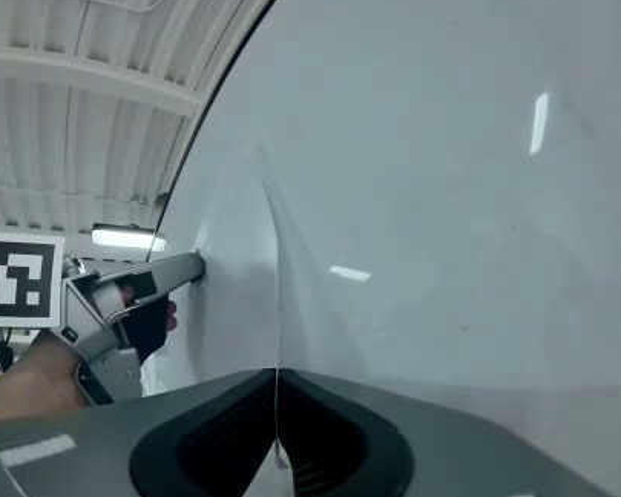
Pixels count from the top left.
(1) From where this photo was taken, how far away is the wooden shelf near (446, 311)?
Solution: I can't see the wooden shelf here.
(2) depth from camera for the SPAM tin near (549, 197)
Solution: I don't see any SPAM tin in this image.
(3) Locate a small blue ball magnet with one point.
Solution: This photo doesn't show any small blue ball magnet.
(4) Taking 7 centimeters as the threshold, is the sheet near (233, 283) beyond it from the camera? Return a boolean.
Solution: True
